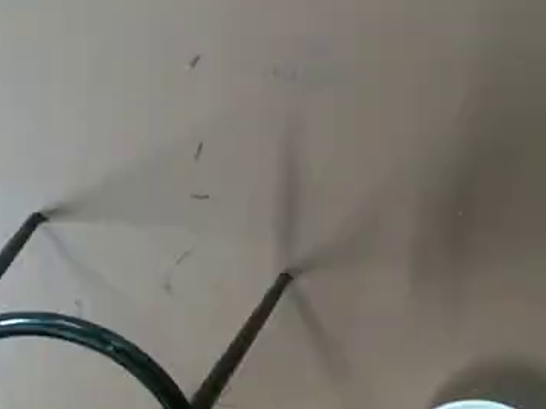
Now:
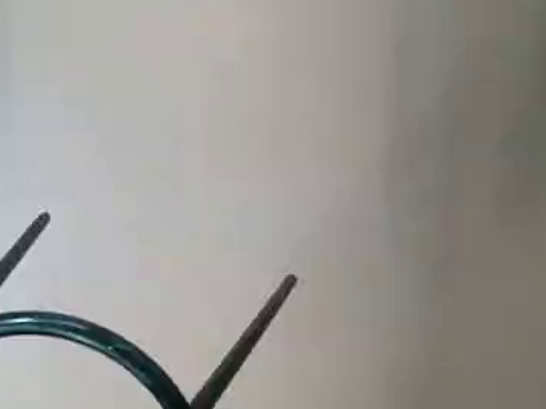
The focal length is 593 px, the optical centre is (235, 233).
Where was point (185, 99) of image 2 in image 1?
out of view
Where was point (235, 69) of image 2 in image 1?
out of view
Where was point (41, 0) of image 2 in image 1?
out of view
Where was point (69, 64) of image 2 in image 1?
out of view
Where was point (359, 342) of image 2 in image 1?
out of view
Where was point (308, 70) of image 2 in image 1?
out of view
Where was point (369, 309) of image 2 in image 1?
out of view
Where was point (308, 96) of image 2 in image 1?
out of view
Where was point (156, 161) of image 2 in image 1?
out of view
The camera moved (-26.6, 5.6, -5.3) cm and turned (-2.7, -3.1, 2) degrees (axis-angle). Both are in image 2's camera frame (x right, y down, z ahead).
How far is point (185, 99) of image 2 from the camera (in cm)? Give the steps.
In image 1: out of view, so can't triangulate
Depth by eye ≈ 33.3 cm
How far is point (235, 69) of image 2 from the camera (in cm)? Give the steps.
In image 1: out of view, so can't triangulate
Depth by eye ≈ 32.6 cm
